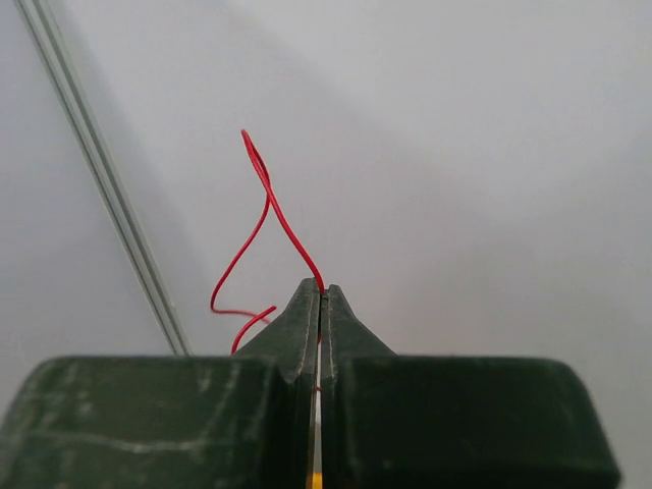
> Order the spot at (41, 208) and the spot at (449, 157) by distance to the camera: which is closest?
the spot at (449, 157)
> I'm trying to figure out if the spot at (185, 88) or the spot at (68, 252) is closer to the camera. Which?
the spot at (185, 88)
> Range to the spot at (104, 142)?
65.1 cm
